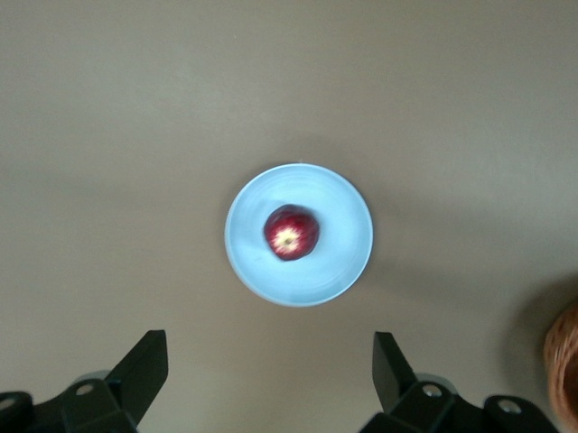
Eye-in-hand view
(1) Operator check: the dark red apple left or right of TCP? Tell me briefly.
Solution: Right.
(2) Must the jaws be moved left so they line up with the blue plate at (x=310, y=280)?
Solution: no
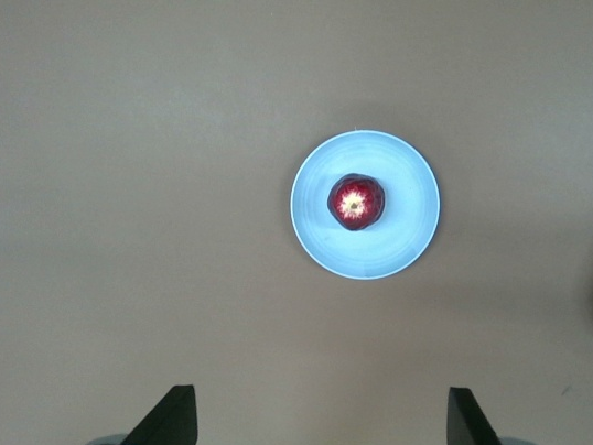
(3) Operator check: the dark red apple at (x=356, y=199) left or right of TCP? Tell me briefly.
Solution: Right.
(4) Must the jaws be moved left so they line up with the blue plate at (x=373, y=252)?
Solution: no
